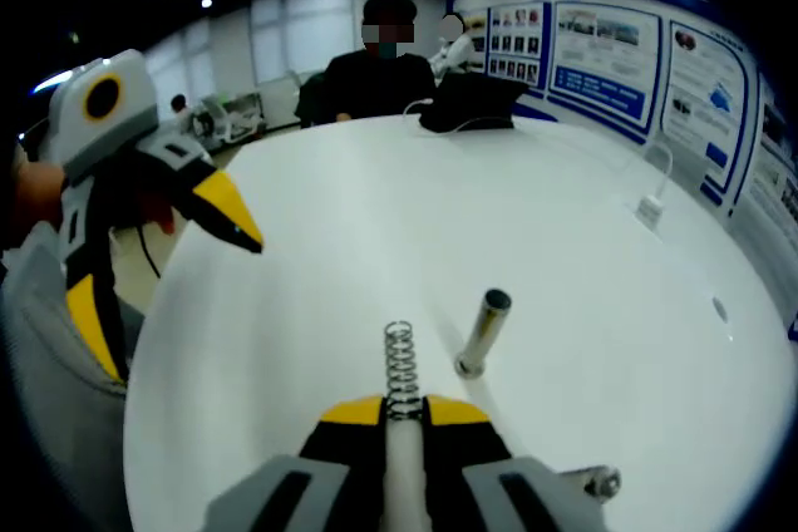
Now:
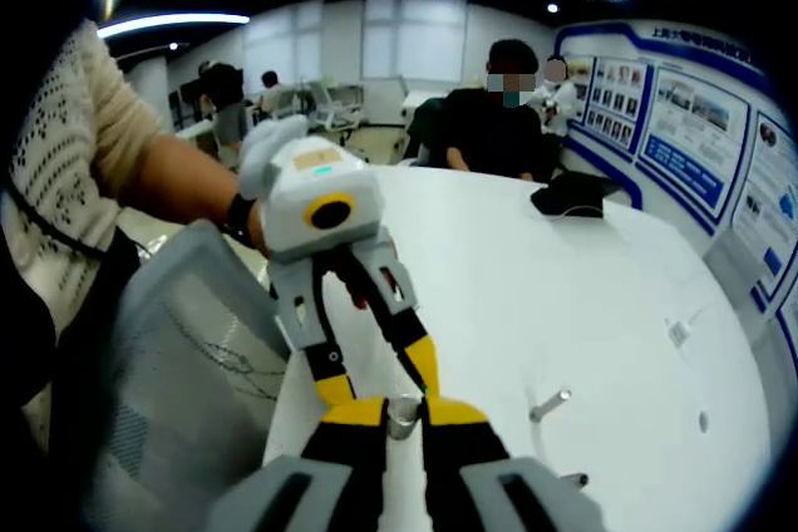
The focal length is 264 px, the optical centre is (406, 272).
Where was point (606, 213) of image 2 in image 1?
[516, 123]
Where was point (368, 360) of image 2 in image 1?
[203, 337]
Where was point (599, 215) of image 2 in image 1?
[507, 125]
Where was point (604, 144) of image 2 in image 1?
hidden
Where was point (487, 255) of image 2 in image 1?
[362, 179]
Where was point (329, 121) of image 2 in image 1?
[228, 133]
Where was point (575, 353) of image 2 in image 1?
[511, 256]
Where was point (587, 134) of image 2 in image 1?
hidden
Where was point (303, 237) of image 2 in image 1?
moved
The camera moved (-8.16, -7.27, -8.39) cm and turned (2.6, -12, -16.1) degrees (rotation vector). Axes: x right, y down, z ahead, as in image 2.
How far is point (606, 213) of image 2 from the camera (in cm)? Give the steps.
Same point in image 1: (516, 123)
Lens distortion: too large to triangulate
Estimated depth: about 56.0 cm
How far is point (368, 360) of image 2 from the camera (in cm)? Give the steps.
Same point in image 1: (203, 337)
Lens distortion: too large to triangulate
Estimated depth: about 25.4 cm
